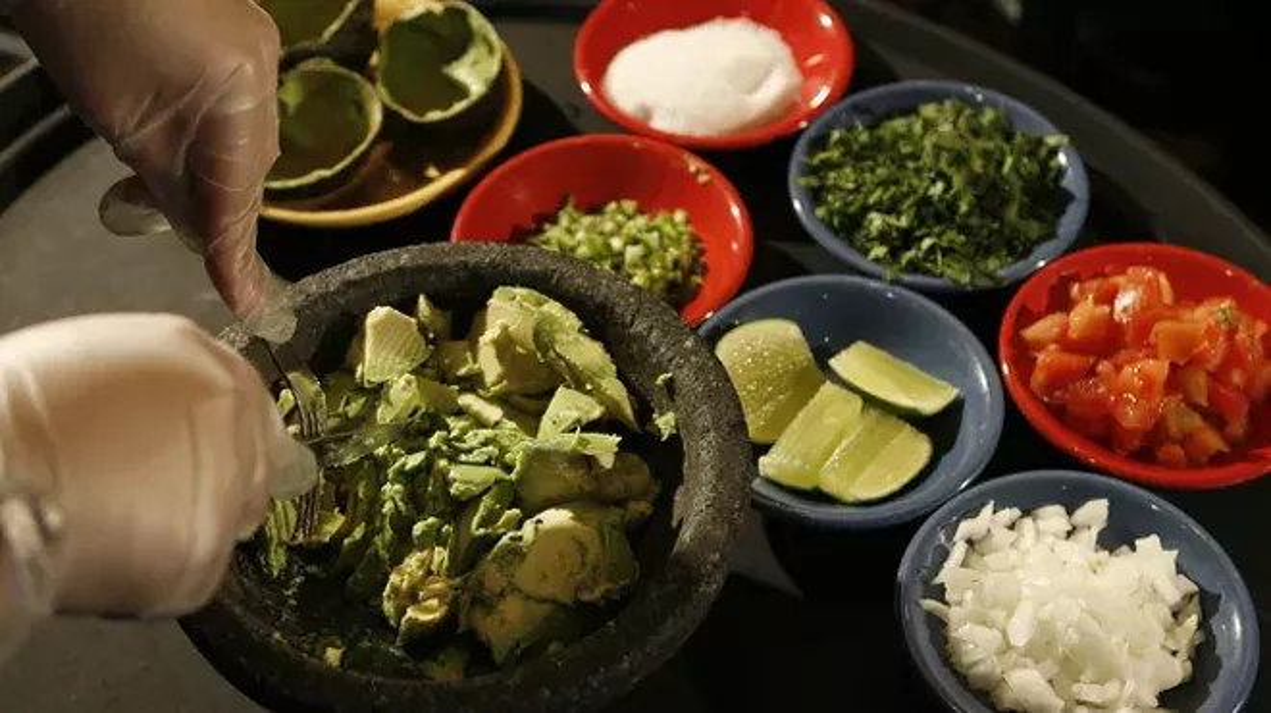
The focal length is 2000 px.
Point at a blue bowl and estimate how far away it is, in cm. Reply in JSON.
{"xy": [906, 342], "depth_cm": 79.2}
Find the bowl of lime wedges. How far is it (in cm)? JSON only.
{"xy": [855, 399], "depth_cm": 76.8}
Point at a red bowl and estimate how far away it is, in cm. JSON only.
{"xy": [617, 182], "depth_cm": 85.8}
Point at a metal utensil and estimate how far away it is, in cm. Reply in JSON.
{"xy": [264, 326], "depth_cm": 68.1}
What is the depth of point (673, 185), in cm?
85.0
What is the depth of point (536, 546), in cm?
64.9
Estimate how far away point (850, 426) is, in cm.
75.8
